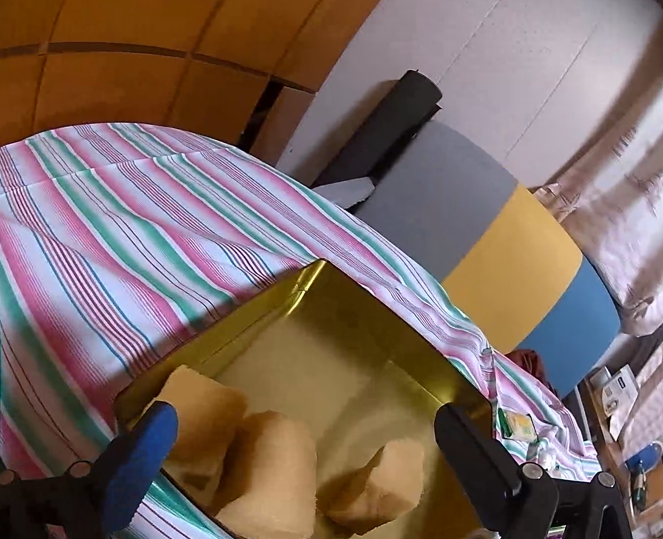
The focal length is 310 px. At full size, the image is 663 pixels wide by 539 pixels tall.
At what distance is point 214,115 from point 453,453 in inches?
39.41

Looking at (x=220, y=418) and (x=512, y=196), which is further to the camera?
(x=512, y=196)

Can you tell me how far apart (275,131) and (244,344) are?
1118mm

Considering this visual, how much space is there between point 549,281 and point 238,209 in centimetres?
102.6

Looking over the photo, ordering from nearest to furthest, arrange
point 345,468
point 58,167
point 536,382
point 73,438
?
1. point 73,438
2. point 345,468
3. point 58,167
4. point 536,382

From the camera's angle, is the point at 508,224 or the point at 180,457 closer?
the point at 180,457

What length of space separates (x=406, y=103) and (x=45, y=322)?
3.913 ft

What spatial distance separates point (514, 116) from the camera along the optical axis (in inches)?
38.87

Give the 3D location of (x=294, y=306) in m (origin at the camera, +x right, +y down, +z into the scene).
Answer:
(-0.041, 0.042, 0.341)

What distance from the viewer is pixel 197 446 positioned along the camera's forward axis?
140 mm

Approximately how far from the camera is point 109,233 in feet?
0.870

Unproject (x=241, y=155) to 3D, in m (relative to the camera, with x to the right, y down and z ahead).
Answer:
(-0.177, -0.237, 0.583)

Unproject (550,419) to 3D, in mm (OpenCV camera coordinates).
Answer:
(470, 285, 470)

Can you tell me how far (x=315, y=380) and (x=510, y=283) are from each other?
3.013 ft

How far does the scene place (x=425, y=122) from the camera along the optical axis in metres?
0.988

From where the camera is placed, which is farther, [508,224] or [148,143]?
[508,224]

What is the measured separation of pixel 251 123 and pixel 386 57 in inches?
25.77

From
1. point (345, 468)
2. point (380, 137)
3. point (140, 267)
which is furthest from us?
point (380, 137)

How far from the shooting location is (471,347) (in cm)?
45.6

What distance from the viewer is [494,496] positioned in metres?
0.059

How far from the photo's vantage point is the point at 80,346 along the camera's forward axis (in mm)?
169

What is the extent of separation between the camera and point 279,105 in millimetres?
1030

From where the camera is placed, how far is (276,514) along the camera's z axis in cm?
12.0
